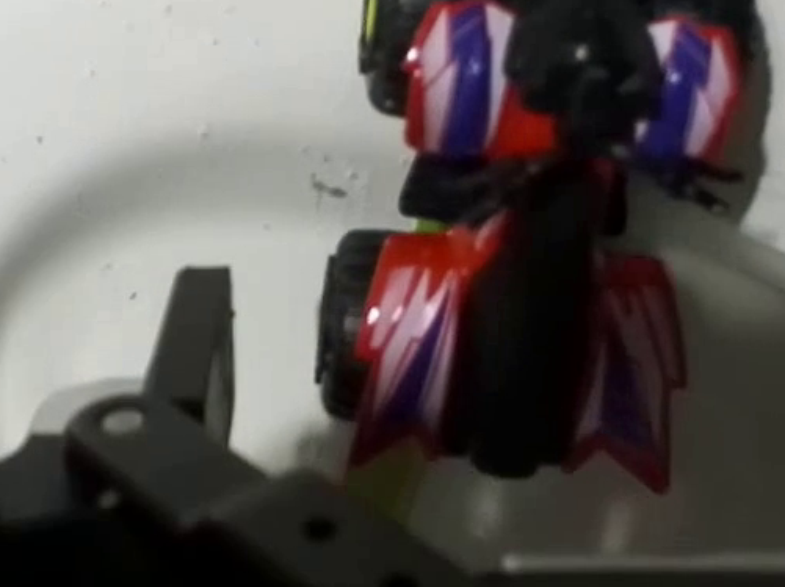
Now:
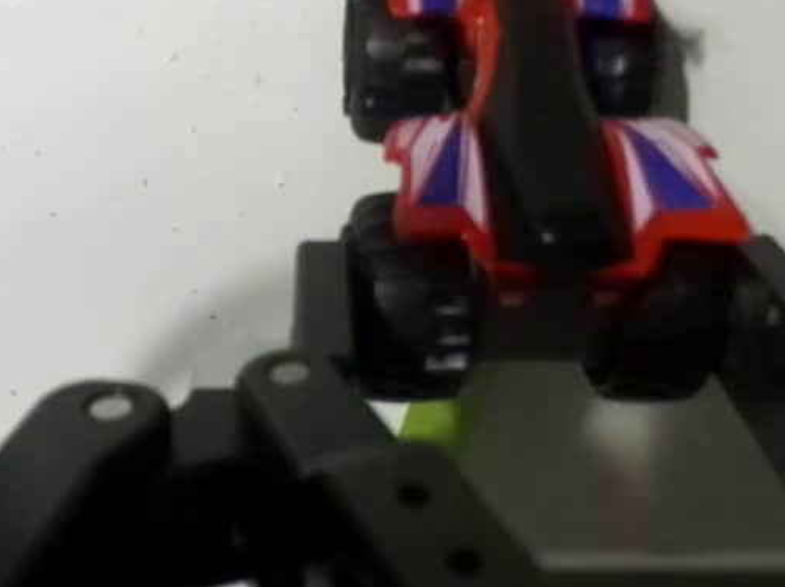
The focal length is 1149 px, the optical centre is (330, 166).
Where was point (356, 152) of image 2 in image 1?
[292, 92]
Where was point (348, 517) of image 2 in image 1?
on the gripper
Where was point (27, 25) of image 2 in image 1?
out of view
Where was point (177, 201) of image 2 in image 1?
[79, 161]
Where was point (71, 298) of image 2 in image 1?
out of view
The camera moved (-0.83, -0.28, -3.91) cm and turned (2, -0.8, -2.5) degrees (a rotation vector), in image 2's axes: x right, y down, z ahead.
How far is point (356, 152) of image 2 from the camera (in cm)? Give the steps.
In image 1: (292, 92)
Lens distortion: small
With the camera's turn undone = (292, 92) rotated by (-2, 0.8, 2.5) degrees = (310, 131)
Shift in x = 310 - 356 = -46 px
Pixels from centre = 310 - 330 = -20 px
Depth = (focal length × move right - pixels from centre × move ahead) / shift = (1149 × (-0.83) - (-20) × (-3.91)) / (-46) = (-953.67 - 78.2) / (-46) = -1031.87 / (-46) = 22.4 cm
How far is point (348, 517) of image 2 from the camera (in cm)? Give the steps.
In image 1: it moves with the camera, so can't triangulate
Estimated depth ≈ 9.3 cm
